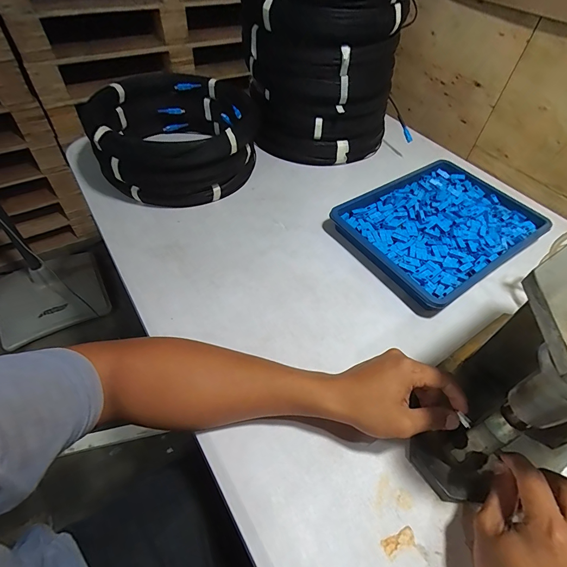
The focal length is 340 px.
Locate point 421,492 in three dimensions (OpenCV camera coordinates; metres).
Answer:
(0.143, 0.216, 0.347)

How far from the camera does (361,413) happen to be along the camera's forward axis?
32.5 centimetres

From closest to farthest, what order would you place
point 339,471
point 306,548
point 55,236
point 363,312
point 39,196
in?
point 306,548 → point 339,471 → point 363,312 → point 39,196 → point 55,236

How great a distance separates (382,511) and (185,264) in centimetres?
39.6

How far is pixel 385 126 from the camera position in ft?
2.497

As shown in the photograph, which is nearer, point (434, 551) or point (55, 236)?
point (434, 551)

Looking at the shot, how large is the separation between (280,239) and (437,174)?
0.353 meters

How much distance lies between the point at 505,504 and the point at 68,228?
1.650 metres

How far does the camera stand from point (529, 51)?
67.1 cm

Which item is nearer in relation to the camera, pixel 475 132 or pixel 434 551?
pixel 434 551

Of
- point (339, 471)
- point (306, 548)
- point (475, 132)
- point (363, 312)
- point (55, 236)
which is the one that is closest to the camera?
point (306, 548)

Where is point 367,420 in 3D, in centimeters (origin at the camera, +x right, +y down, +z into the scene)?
(8.1, 13.2, 32.3)

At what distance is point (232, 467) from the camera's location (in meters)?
0.344

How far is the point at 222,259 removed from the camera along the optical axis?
1.690 feet

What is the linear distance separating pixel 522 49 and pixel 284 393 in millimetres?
829

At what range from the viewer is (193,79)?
0.638 m

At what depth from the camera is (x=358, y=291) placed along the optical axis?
1.690 feet

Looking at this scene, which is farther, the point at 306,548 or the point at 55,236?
the point at 55,236

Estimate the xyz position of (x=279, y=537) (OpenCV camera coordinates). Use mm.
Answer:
(-4, 235, 310)

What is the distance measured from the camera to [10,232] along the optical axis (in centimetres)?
121.2

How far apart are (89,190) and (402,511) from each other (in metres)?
0.659

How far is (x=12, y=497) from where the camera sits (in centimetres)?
24.7

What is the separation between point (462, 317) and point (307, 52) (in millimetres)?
480
